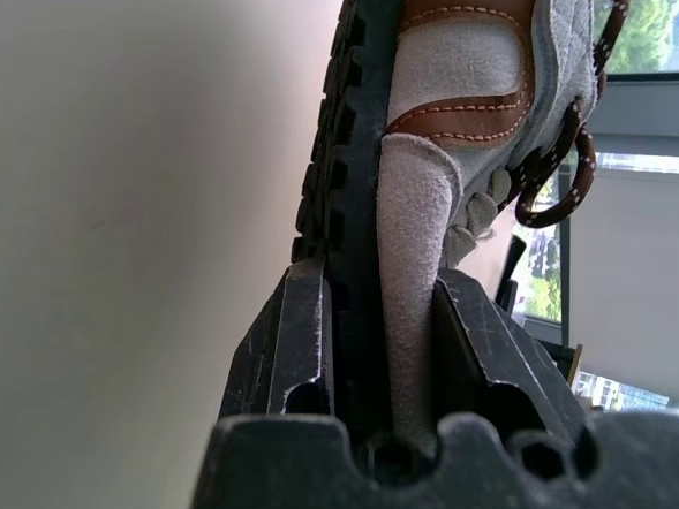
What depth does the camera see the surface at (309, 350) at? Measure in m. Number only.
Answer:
0.065
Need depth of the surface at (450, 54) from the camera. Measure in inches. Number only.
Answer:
3.6
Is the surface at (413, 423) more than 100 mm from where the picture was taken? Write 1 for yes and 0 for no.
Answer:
0
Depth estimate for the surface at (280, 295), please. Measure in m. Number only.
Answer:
0.079
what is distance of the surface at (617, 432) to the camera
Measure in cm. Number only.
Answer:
5.7
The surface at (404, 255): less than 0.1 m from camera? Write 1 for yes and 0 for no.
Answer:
1
